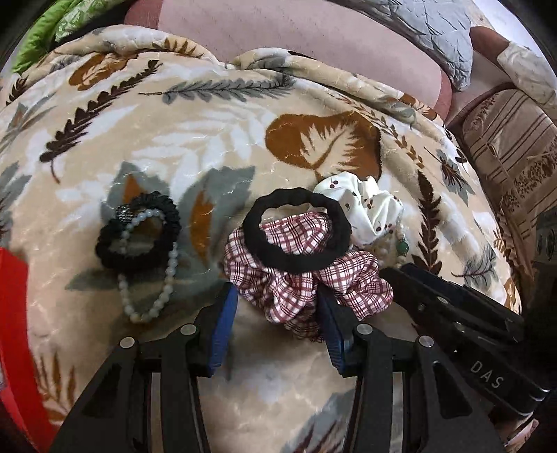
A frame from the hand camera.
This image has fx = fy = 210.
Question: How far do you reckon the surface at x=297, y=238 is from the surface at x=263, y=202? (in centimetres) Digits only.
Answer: 2.9

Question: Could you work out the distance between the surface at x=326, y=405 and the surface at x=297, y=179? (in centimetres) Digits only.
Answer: 16.6

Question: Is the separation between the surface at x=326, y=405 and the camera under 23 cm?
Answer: Yes.

